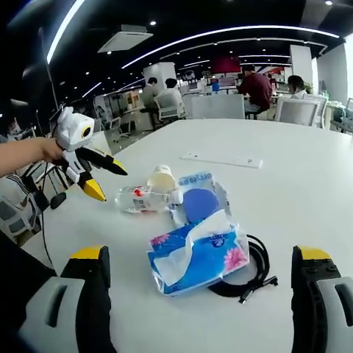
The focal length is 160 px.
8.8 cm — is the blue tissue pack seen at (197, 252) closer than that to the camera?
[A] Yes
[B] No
B
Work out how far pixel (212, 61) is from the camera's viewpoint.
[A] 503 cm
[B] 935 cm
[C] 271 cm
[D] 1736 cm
C
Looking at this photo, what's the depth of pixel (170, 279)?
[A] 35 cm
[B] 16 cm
B
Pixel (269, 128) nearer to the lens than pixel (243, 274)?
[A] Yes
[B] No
B
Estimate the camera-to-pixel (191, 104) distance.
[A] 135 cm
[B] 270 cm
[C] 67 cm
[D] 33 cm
A
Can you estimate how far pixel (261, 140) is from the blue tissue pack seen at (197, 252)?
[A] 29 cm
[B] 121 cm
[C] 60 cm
C
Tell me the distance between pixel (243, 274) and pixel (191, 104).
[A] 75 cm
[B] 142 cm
B
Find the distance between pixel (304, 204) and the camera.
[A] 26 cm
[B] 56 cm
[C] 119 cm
A
